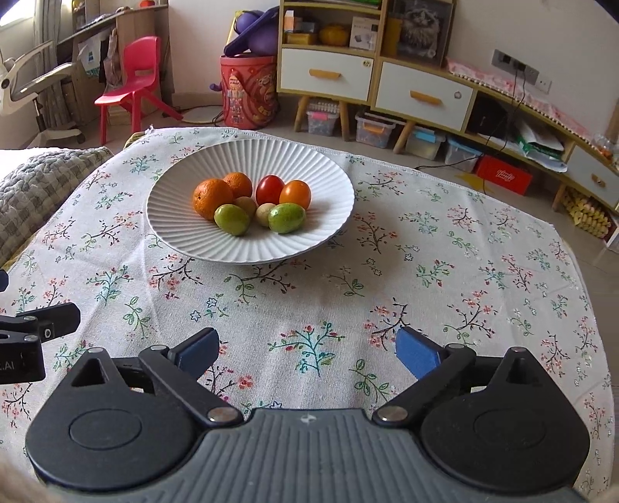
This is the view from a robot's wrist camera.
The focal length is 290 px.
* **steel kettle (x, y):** Not in view.
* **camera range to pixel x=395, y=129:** 42.5 inches.
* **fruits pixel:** x=252, y=203
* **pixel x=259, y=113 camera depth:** 44.9 inches.
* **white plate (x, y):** x=186, y=236
